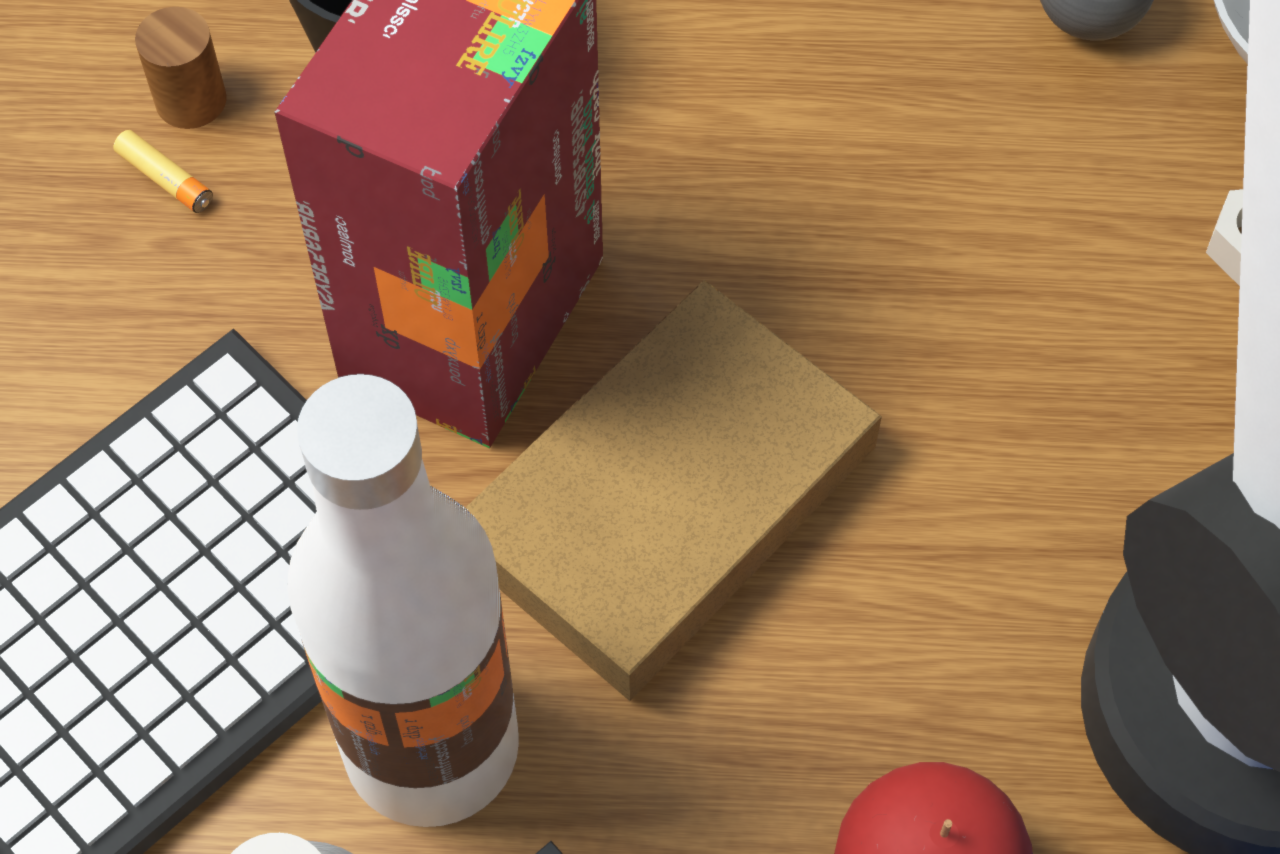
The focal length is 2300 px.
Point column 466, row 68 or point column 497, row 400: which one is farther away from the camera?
Point column 497, row 400
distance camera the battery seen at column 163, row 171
34.6 in
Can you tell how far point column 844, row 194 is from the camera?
34.9 in
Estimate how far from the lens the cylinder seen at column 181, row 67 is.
34.1 in
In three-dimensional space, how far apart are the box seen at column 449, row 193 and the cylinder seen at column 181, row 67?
8.7 in
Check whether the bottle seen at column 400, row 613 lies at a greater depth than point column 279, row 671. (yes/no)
No
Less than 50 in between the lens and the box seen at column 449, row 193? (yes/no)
Yes
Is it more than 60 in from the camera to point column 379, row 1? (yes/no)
No
